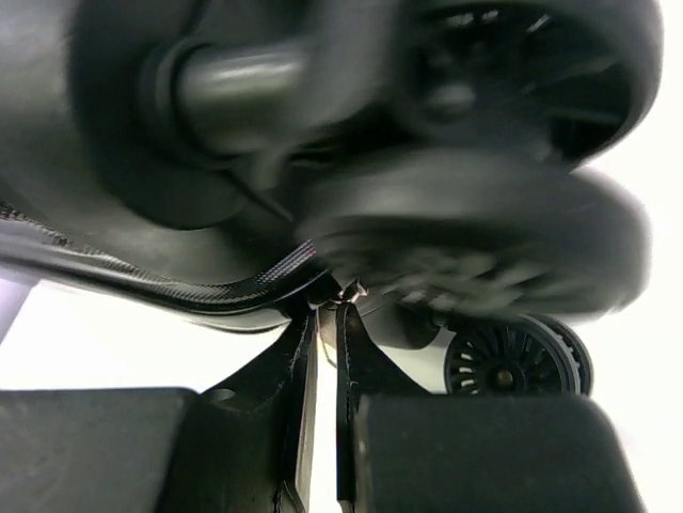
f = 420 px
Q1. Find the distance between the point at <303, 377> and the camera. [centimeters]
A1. 9.9 centimeters

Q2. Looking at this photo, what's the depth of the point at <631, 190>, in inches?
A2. 8.2 inches

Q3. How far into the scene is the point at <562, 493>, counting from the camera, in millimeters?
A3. 28 millimeters

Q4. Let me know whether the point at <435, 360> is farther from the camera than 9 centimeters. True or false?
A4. true

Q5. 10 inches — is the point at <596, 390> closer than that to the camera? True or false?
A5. true

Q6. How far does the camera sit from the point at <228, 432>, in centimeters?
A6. 4.3 centimeters

